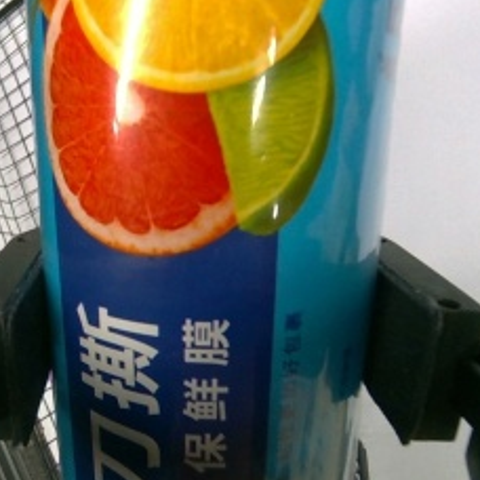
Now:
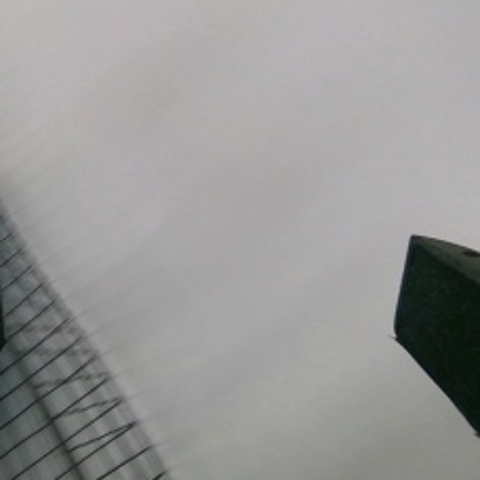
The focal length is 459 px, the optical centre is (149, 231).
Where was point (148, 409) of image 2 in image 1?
hidden
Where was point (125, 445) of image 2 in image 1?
hidden
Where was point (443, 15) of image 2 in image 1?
out of view
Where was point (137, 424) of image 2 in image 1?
hidden
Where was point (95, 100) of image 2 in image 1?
hidden
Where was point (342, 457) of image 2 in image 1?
out of view
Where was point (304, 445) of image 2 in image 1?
hidden
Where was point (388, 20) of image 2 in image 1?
out of view
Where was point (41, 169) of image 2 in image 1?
hidden
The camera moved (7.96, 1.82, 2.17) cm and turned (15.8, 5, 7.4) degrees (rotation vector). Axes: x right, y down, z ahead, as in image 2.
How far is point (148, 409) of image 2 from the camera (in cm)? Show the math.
In image 1: hidden, so can't triangulate
Estimated depth ≈ 22.6 cm
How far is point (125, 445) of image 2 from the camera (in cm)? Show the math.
In image 1: hidden, so can't triangulate
Estimated depth ≈ 22.5 cm
